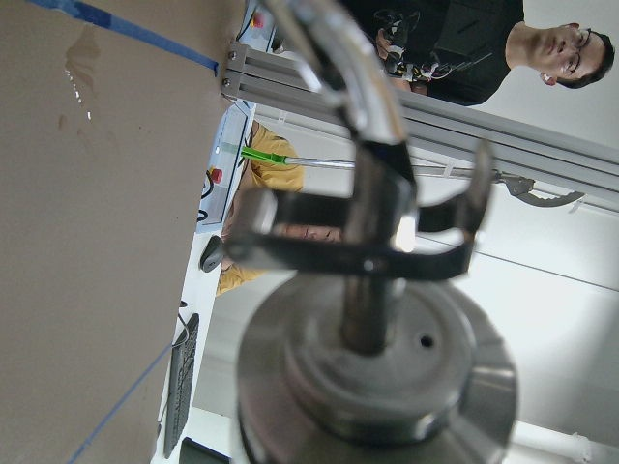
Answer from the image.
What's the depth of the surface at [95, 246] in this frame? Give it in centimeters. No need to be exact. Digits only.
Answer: 37
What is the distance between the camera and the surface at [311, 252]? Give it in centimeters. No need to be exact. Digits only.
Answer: 13
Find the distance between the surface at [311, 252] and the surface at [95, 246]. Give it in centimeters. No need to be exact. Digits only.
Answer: 30
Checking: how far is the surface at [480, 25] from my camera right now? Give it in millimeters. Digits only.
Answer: 1138
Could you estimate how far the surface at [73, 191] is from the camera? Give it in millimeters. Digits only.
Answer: 317
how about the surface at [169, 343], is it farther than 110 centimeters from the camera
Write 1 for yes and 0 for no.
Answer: 0
